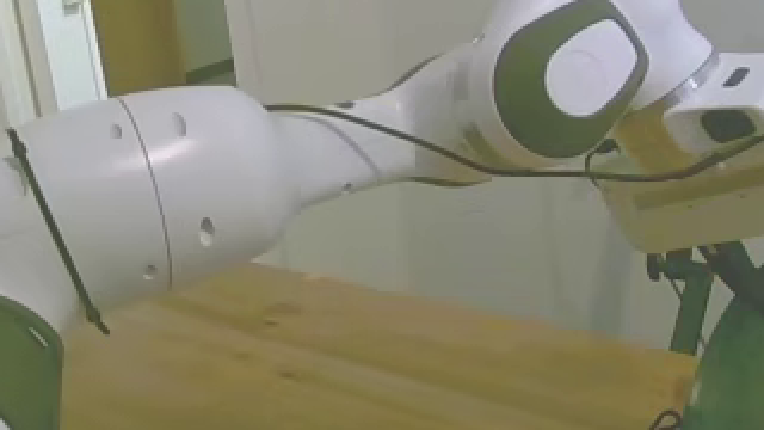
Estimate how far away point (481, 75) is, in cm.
56.2
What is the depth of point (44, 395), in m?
0.41
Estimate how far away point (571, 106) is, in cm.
54.8
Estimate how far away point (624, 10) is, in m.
0.58
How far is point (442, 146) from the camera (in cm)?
62.3
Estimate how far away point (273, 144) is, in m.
0.50
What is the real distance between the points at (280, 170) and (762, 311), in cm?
39.8
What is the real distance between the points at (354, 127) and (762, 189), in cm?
26.5
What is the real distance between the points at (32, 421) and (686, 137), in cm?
42.5
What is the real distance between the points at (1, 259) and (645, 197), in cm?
46.2
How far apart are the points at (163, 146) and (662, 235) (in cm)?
41.0
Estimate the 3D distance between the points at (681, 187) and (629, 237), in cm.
7.8
